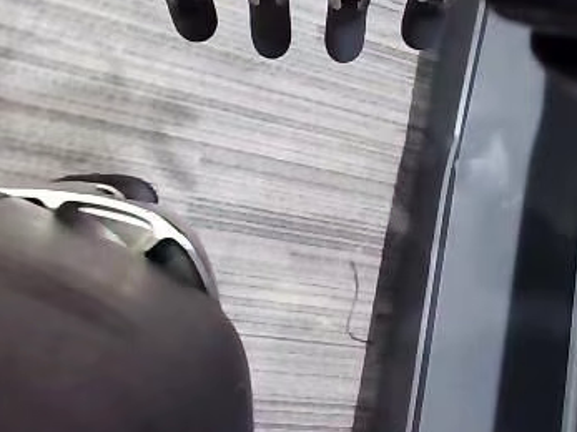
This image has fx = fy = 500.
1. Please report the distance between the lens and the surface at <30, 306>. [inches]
5.9 in.
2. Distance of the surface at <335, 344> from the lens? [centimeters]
65.2 cm.
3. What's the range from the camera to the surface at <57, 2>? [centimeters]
54.5 cm.
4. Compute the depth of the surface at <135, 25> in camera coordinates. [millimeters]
566 mm.
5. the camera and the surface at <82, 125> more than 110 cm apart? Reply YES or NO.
NO.
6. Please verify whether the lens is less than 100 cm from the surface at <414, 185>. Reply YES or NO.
YES.
